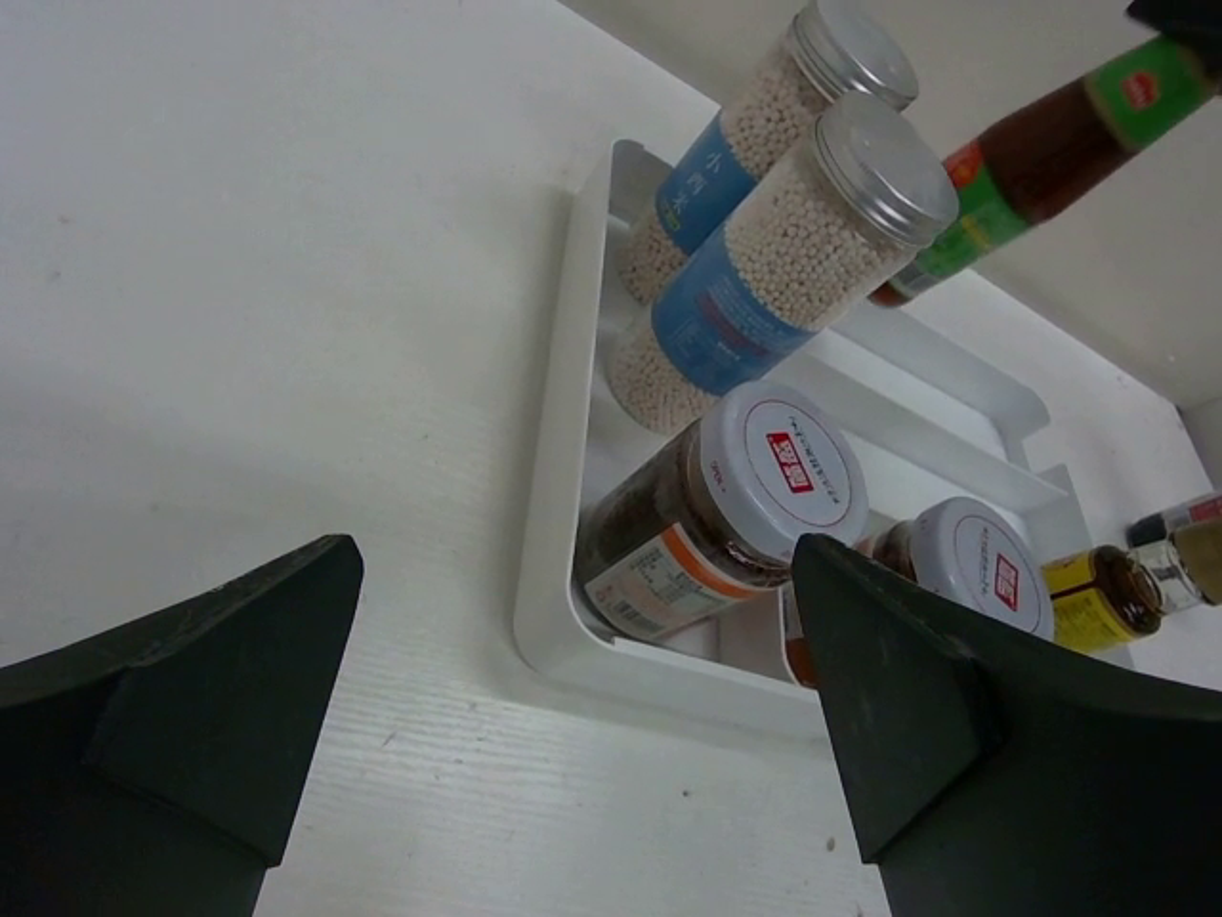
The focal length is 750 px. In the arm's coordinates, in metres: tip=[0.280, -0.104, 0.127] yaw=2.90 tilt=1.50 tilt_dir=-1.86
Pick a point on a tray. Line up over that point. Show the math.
Tray: at (948, 449)
Spot straight below the gripper: (388, 703)
Error right in the image ≈ 0.298 m
Error up in the image ≈ 0.187 m
Image right, in the arm's axes = (cos(yaw), sin(yaw)) = (cos(2.90), sin(2.90)) = (-0.971, 0.239)
Image up, in the arm's axes = (-sin(yaw), cos(yaw)) = (-0.239, -0.971)
Move = error right × image right + error up × image up = 0.298 × (-0.971, 0.239) + 0.187 × (-0.239, -0.971) = (-0.334, -0.110) m
New position = tip + move = (0.280, -0.104) + (-0.334, -0.110) = (-0.054, -0.214) m
Distance to move = √((-0.334)² + (-0.110)²) = 0.352 m
Lined up to begin with (within 0.02 m)? 0.352 ≥ 0.02, so no
